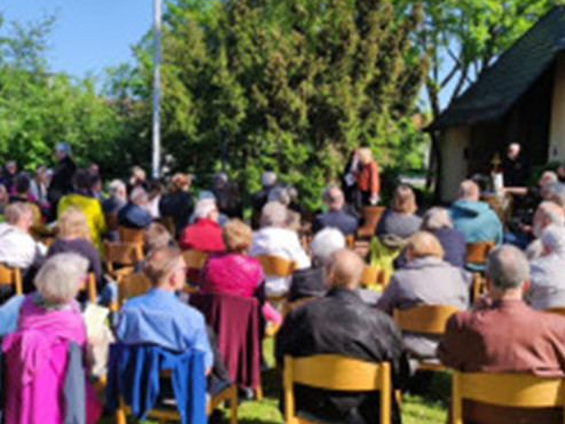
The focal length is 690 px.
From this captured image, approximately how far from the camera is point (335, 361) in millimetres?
3494

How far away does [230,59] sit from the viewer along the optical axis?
16.1 m

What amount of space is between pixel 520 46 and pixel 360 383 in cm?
1867

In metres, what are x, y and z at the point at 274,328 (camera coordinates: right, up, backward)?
(-0.06, -0.90, -5.29)

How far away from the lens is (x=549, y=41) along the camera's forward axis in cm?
1760

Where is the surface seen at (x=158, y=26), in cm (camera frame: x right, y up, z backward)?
(-266, 398, -1480)

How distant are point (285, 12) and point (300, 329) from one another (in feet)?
51.4

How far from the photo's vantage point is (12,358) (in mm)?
3881

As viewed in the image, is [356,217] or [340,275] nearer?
[340,275]

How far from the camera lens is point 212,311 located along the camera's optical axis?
14.9 feet

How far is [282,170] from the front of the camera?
1421 cm

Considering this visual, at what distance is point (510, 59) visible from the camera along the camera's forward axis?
790 inches

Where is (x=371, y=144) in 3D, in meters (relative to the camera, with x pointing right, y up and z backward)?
(1.86, 1.40, -14.32)

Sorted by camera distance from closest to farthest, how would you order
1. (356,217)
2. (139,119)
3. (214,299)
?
(214,299) < (356,217) < (139,119)

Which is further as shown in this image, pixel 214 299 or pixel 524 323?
pixel 214 299

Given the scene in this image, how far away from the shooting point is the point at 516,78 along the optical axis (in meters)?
17.7

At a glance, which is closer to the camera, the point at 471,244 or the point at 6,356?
the point at 6,356

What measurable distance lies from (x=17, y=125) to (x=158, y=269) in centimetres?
1893

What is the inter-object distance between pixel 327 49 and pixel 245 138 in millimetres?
2970

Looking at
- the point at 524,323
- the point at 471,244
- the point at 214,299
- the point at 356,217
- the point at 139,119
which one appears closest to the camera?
the point at 524,323

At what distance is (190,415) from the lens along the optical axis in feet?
12.3

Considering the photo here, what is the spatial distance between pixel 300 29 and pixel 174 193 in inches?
309

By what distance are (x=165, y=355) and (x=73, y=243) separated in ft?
8.05
